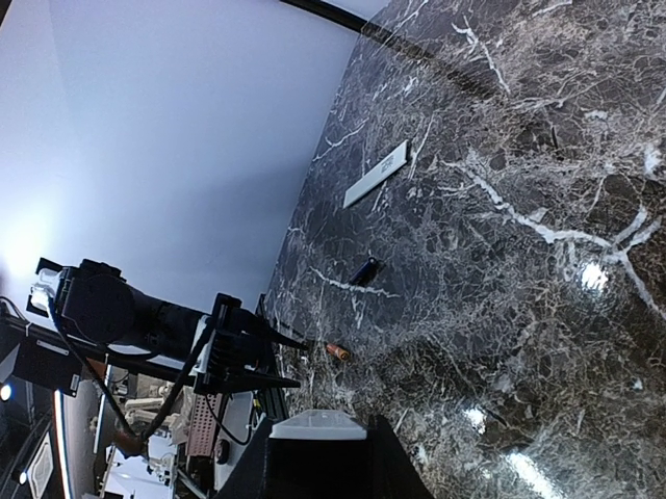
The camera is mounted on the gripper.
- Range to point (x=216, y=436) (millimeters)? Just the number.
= 986
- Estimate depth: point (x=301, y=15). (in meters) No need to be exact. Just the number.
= 0.74
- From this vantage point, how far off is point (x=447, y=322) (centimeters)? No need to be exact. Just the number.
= 23
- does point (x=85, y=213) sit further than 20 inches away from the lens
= yes
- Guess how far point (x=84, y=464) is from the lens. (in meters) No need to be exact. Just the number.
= 4.12
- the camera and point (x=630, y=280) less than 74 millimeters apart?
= no
